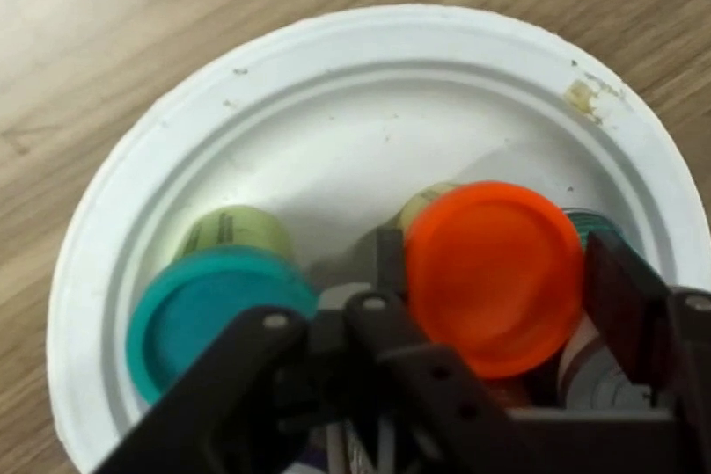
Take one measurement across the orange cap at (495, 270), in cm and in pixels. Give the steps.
Real size ≈ 5.1 cm
Edge pixels: (491, 181), (502, 379)
Size in the image = √((502 - 491)² + (379 - 181)²) = 198 px
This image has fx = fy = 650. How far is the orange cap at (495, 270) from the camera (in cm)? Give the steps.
Distance from the camera = focal length · real size / size in the image = 650 · 5.1 / 198 = 16.7 cm
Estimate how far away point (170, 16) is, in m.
0.193
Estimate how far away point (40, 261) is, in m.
0.207
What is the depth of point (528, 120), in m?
0.205
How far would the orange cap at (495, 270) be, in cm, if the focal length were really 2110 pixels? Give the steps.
Distance from the camera = focal length · real size / size in the image = 2110 · 5.1 / 198 = 54.3 cm
